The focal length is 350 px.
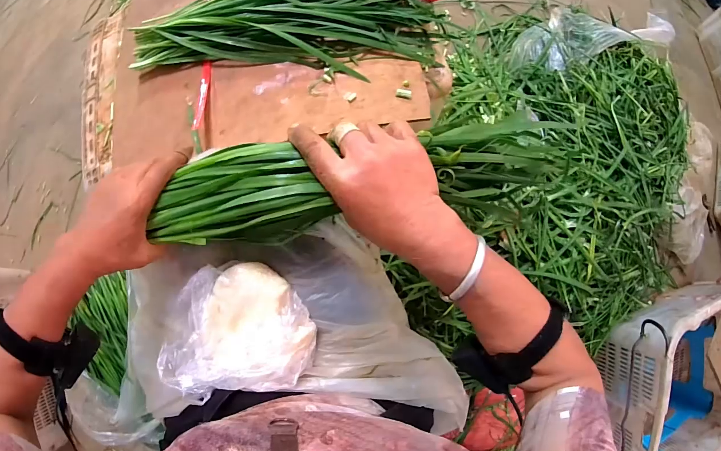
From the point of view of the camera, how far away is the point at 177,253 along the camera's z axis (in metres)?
0.33

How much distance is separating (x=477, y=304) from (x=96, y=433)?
0.78m

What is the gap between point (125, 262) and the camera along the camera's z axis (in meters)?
0.27

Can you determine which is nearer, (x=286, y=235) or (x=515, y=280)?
(x=515, y=280)

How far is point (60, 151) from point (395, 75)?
108.7 centimetres

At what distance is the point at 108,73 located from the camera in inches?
17.40

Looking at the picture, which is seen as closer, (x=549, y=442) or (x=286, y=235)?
(x=549, y=442)

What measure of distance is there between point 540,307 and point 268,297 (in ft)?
0.81

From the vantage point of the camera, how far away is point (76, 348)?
0.24m

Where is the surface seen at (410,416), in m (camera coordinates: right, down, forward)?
(0.060, 0.221, 0.364)

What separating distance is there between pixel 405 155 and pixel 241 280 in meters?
0.19

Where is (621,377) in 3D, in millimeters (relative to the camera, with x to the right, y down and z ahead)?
(624, 345, 600)

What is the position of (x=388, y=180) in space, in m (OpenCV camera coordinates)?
(0.020, -0.032, 0.250)

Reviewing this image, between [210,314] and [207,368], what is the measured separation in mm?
56

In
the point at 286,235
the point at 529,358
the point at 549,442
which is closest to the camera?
the point at 549,442

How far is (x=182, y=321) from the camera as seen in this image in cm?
32.2

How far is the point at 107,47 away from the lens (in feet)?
1.49

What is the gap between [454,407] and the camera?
1.337 ft

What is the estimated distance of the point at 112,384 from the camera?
0.61m

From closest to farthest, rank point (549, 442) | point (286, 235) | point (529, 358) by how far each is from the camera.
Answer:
1. point (549, 442)
2. point (529, 358)
3. point (286, 235)

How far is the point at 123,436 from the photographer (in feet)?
1.71

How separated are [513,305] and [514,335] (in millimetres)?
26

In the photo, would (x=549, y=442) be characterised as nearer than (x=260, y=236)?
Yes
